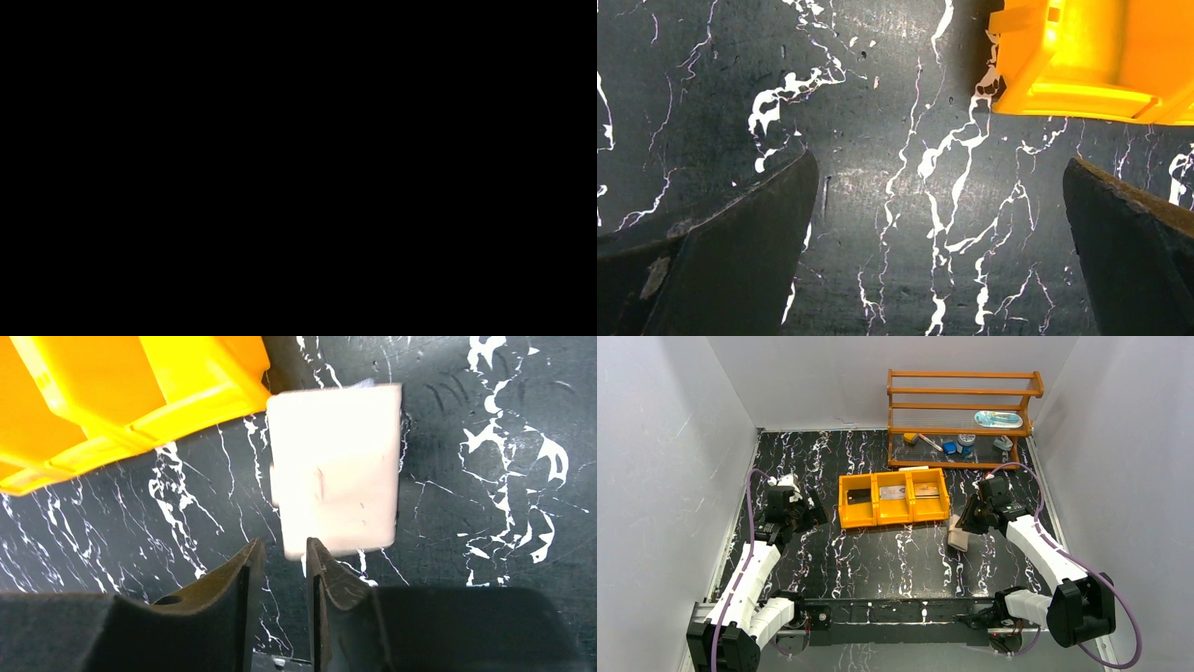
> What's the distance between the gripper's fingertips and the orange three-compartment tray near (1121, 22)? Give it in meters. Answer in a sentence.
The distance from the fingertips to the orange three-compartment tray near (1121, 22) is 0.22 m.
